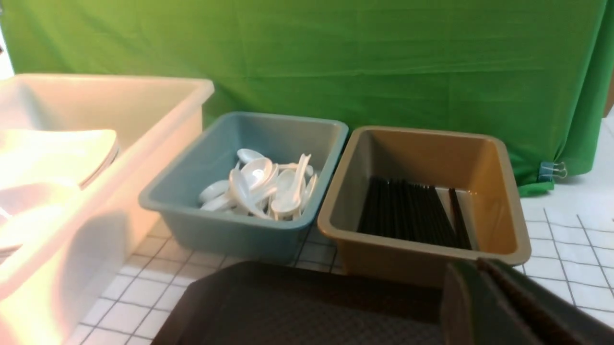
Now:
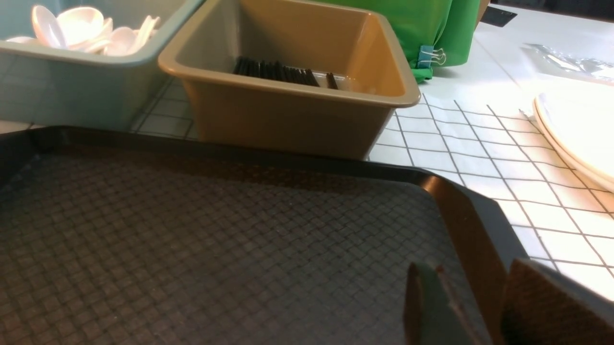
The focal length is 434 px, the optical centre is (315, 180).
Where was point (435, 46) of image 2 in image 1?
[556, 160]
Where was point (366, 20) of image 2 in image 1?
[485, 146]
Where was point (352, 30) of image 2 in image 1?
[472, 154]
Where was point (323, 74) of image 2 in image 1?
[446, 190]
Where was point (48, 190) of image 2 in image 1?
[243, 318]
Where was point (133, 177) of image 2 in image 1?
[297, 307]
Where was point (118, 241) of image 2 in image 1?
out of view
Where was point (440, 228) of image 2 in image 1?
out of view
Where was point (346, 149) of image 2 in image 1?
hidden
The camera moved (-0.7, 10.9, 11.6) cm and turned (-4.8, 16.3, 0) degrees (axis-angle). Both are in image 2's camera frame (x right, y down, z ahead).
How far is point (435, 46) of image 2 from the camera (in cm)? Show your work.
Same point in image 1: (556, 160)
Lens distortion: small
Corrected for the turn = (556, 160) rotated by (4.8, -16.3, 0) degrees = (414, 127)
Disparity in y = 127 − 46 = 81 px
Pixels from centre = 127 − 180 = -53 px
Depth = (focal length × move down − pixels from centre × move ahead) / disparity = (434 × 10.9 − (-53) × 11.6) / 81 = (4730.6 − (-614.8)) / 81 = 5345.4 / 81 = 66.0 cm
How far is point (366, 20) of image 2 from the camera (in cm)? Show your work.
Same point in image 1: (485, 146)
Lens distortion: small
Corrected for the turn = (485, 146) rotated by (4.8, -16.3, 0) degrees = (355, 112)
Disparity in y = 112 − 20 = 92 px
Pixels from centre = 112 − 180 = -68 px
Depth = (focal length × move down − pixels from centre × move ahead) / disparity = (434 × 10.9 − (-68) × 11.6) / 92 = (4730.6 − (-788.8)) / 92 = 5519.4 / 92 = 60.0 cm
